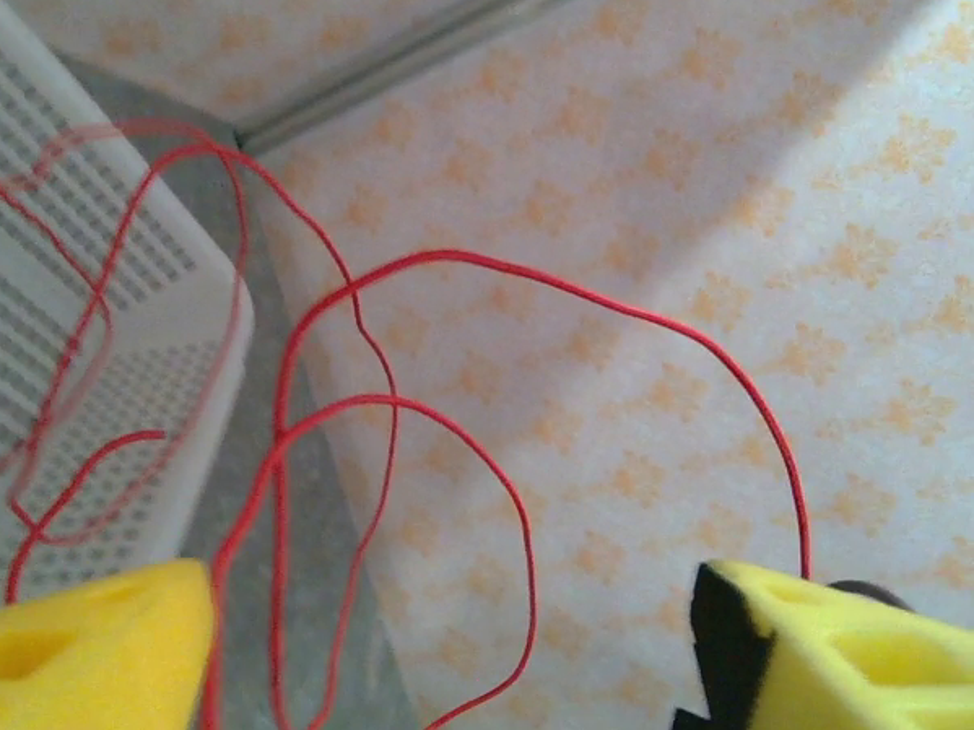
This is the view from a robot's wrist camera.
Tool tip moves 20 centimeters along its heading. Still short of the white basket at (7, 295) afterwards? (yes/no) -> Yes.
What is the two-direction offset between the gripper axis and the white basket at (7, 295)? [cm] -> Left 27.3 centimeters, then down 6.2 centimeters.
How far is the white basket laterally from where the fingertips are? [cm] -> Left 27.3 centimeters.
